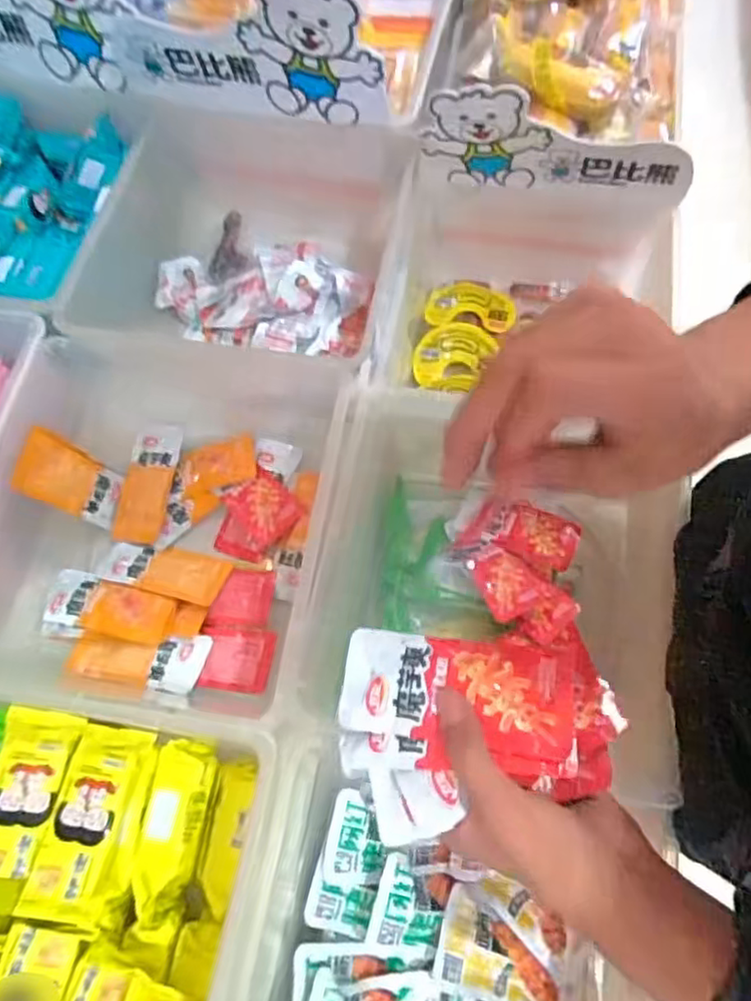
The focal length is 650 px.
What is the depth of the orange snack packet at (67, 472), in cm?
59.1
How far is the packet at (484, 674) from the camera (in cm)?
35.0
